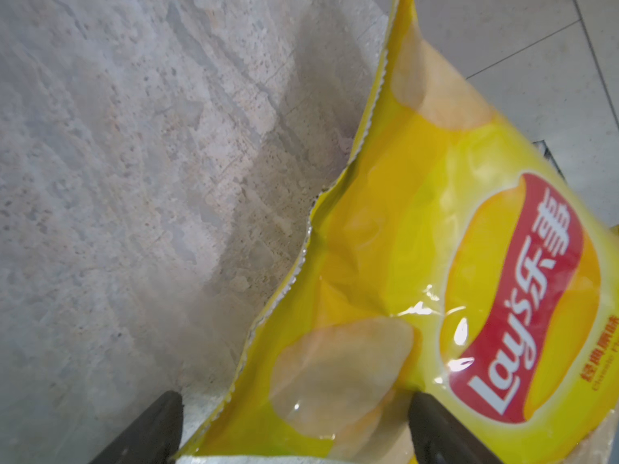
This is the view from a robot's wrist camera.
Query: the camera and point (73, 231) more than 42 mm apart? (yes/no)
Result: yes
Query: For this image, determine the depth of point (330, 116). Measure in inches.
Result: 5.2
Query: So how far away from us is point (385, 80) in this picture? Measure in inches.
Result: 3.4
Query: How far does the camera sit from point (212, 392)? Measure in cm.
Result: 9.9
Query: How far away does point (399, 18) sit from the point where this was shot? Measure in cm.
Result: 9.0
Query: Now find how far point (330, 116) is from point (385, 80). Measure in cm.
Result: 4.8
